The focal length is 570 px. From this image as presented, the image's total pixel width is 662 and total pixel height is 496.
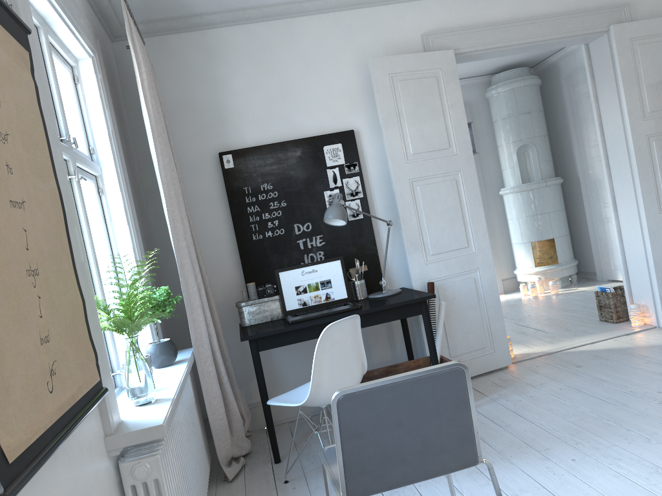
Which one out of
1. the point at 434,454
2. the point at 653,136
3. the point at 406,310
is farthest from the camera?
the point at 653,136

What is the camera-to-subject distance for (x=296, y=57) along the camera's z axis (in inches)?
157

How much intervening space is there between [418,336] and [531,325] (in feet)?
5.70

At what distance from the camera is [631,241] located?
15.1ft

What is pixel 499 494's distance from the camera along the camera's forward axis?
5.87ft

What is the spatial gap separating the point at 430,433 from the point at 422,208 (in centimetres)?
247

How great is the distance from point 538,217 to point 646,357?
10.9 feet

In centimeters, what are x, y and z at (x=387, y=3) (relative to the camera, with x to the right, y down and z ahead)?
(40, -182, 408)

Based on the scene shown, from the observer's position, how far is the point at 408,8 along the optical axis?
13.5 feet

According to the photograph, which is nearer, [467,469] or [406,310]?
[467,469]

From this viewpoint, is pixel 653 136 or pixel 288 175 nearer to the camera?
pixel 288 175

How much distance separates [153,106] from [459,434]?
231cm

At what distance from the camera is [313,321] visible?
10.7 feet

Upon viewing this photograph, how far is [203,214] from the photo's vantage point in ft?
12.8

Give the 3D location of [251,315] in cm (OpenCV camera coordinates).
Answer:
(-50, 36, 360)

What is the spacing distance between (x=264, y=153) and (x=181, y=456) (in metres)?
2.23

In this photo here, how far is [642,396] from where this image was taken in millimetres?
3196

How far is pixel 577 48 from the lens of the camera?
6562 millimetres

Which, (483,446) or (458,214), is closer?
(483,446)

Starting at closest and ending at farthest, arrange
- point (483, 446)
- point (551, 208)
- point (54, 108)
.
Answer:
point (54, 108)
point (483, 446)
point (551, 208)

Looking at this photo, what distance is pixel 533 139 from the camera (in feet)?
22.8

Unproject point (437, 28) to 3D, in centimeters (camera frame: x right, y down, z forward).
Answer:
(78, -167, 416)

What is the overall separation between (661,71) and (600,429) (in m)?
2.97
